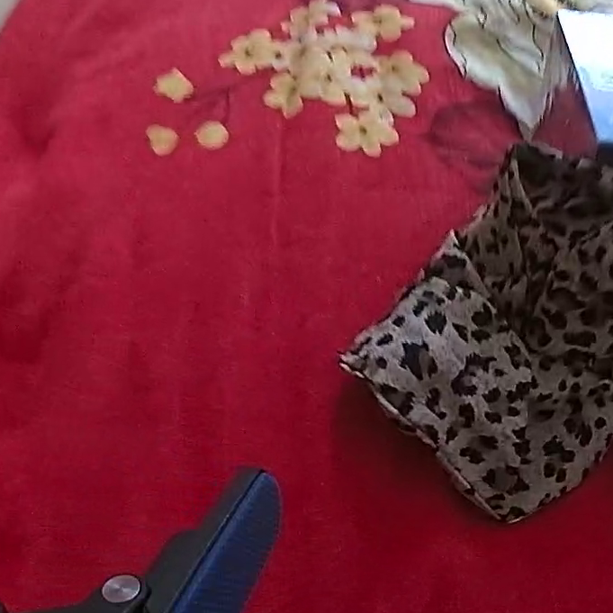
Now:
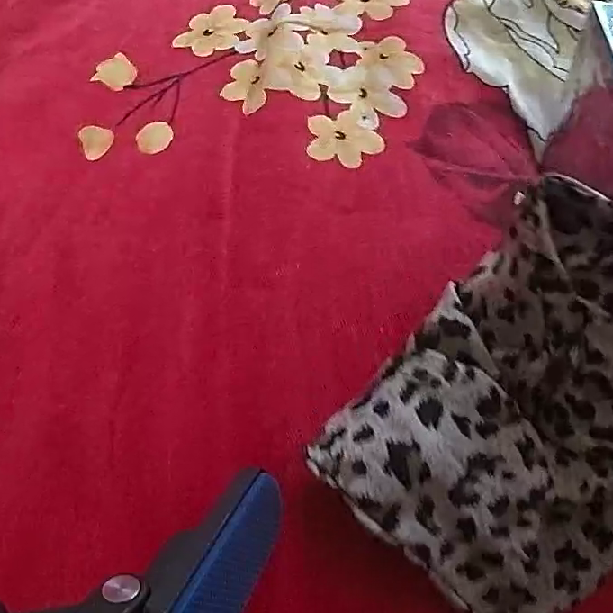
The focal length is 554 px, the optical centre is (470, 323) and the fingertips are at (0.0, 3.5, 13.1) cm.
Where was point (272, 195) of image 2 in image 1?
[310, 177]
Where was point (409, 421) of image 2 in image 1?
[420, 328]
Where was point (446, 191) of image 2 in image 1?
[451, 170]
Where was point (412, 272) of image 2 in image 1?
[424, 229]
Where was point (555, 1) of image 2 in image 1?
[539, 15]
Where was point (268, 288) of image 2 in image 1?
[309, 245]
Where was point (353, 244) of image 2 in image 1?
[376, 211]
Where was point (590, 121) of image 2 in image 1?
[560, 105]
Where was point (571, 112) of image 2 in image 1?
[548, 103]
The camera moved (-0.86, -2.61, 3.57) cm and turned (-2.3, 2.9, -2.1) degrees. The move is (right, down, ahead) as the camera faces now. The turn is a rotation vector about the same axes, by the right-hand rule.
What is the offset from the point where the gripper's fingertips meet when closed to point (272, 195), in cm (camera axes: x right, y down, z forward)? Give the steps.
Match in image 1: (310, 177)
Lens distortion: too large to triangulate
Estimated depth ~ 14.7 cm
Right of the camera ~ -5.6 cm
Down from the camera ~ -3.6 cm
From the fingertips = (right, down, depth) - fingertips = (-5.6, -3.6, 14.7) - (0.0, 3.5, 13.1) = (-5.6, -7.1, 1.6) cm
Would the fingertips close on that exact spot? no
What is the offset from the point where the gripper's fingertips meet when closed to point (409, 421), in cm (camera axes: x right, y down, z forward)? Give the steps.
Match in image 1: (420, 328)
Lens distortion: small
Without the rotation = (420, 328) rotated by (2.3, -2.9, 2.1) degrees = (392, 303)
Shift in y = 303 - 421 = -118 px
Pixels from centre = 303 - 323 = -20 px
Depth = (focal length * move down - pixels from centre * move ahead) / shift = (554 * (-2.61) - (-20) * 3.57) / (-118) = (-1445.94 - (-71.4)) / (-118) = -1374.54 / (-118) = 11.6 cm
Right of the camera = (x - centre x) * depth / focal length = (409 - 470) * 11.6 / 554 = -1.3 cm
Down from the camera = (y - centre y) * depth / focal length = (421 - 323) * 11.6 / 554 = 2.1 cm
From the fingertips = (right, down, depth) - fingertips = (-1.3, 2.1, 11.6) - (0.0, 3.5, 13.1) = (-1.3, -1.4, -1.5) cm
Would the fingertips close on that exact spot? maybe
